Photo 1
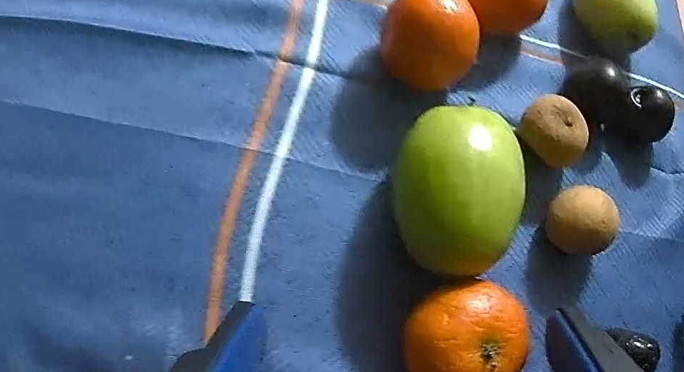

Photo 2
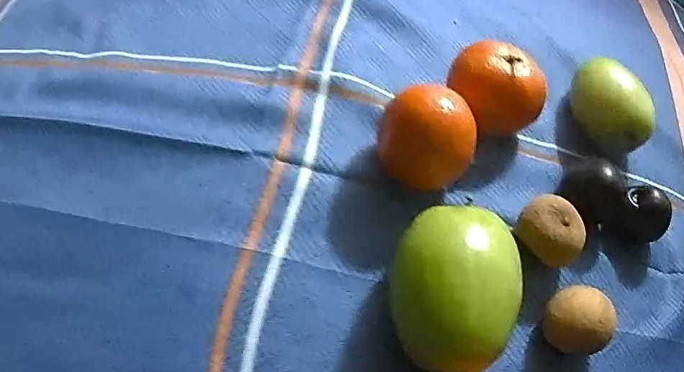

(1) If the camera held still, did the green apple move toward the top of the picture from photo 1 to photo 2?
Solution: No.
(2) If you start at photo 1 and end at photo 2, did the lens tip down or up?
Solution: Up.
